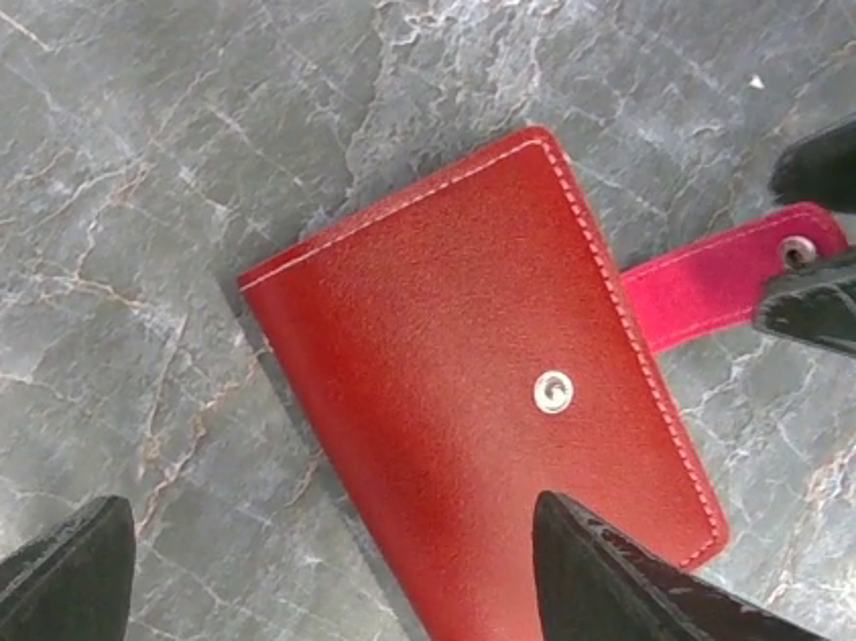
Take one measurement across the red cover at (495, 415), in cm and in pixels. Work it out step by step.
True span ≈ 7.1 cm
Edges: (347, 492), (640, 341)
Apparent span = √((640 − 347)² + (492 − 341)²) = 330 px
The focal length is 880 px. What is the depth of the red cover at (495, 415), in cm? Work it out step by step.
Depth = focal length × true span ÷ apparent span = 880 × 7.1 ÷ 330 = 18.9 cm
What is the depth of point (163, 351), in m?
0.190
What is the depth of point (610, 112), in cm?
20.9
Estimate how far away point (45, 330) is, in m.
0.184
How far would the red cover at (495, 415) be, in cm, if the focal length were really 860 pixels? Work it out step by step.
Depth = focal length × true span ÷ apparent span = 860 × 7.1 ÷ 330 = 18.5 cm
